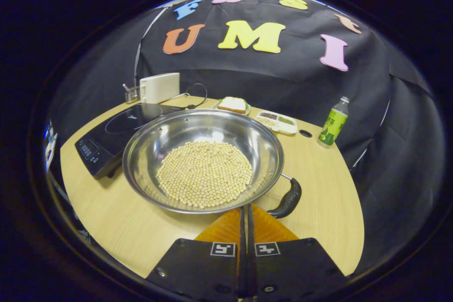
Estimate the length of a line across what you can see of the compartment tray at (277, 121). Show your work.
Real size ≈ 16.8 cm
Opposite edges: (256, 116), (298, 129)
Apparent size = √((298 - 256)² + (129 - 116)²) = 44 px
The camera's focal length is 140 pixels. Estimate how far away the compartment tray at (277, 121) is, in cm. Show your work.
Depth = focal length × real size / apparent size = 140 × 16.8 / 44 = 53.5 cm
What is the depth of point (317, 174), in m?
0.301
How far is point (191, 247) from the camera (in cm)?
6.1
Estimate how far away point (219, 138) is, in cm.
29.9
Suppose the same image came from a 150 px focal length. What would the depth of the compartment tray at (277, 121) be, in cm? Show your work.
Depth = focal length × real size / apparent size = 150 × 16.8 / 44 = 57.3 cm
